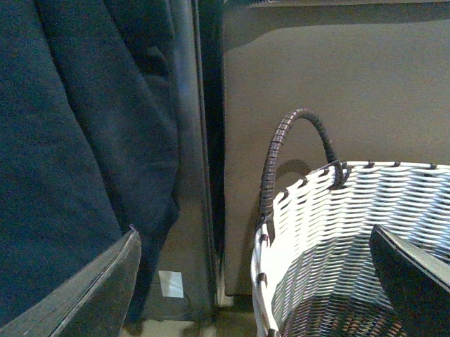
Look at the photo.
For the next grasp on the grey-and-white woven basket seen at 330,225, shift left or shift right?
right
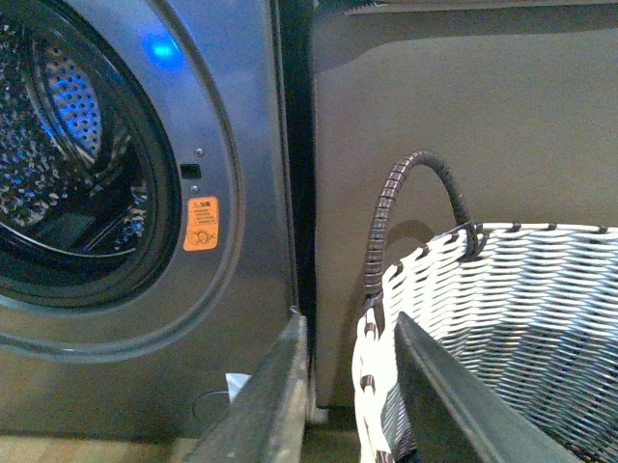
For the next grasp on the woven basket seen at 503,319, shift left or shift right?
right
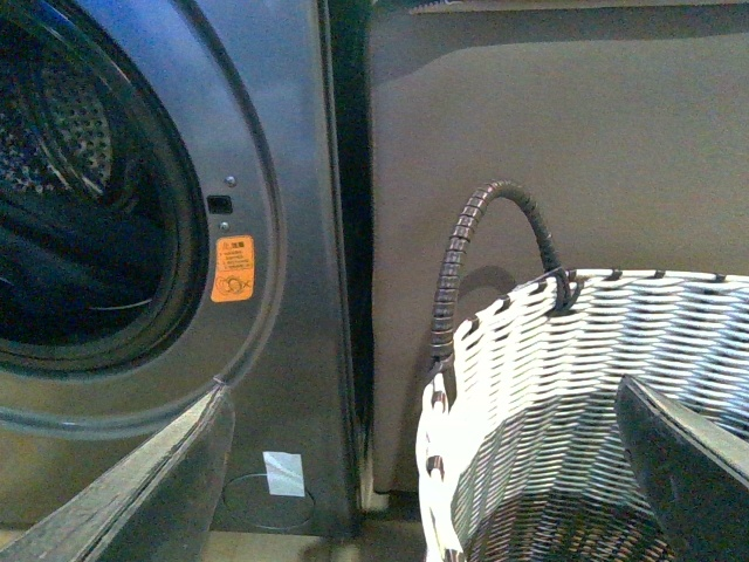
For the next grasp on the washing machine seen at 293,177, shift left or shift right?
left
